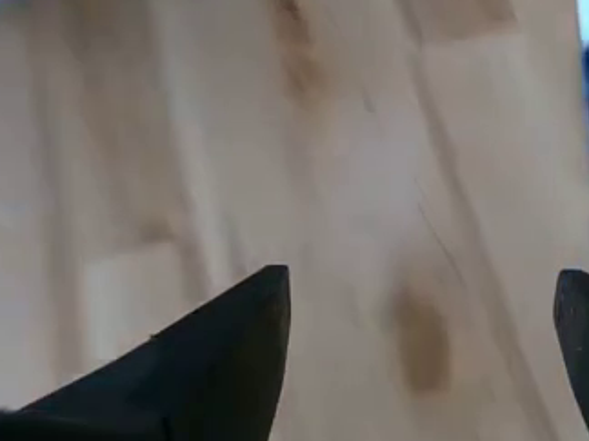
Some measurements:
1. Tell me the distance from the viewpoint to point (460, 362). (Unit: centimeters) No need to be exact.
about 19 cm
2. Estimate the distance from the camera to point (311, 133). (Unit: centimeters) No need to be exact.
about 21 cm
3. I need to know which is nearer the camera, point (264, 407) or point (129, 323).
point (264, 407)
4. What distance is there between point (311, 133) and point (362, 62) in centimeters? No need to be exact.
about 3 cm
5. depth of point (362, 62)
(Unit: centimeters) No need to be exact.
about 22 cm
6. What distance separates point (455, 282) from the camera in centimeters? No need to be exact.
about 19 cm
7. What's the depth of point (540, 113) in this frame in centimeters? No need to be exact.
about 20 cm
